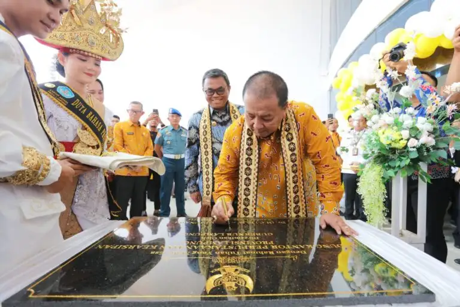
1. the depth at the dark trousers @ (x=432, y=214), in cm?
239.1
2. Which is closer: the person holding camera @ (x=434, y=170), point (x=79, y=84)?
point (x=79, y=84)
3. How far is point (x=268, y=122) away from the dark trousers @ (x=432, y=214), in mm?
1309
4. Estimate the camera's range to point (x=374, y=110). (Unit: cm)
228.1
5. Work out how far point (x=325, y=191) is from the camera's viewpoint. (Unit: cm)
191.9
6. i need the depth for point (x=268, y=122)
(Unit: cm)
183.0
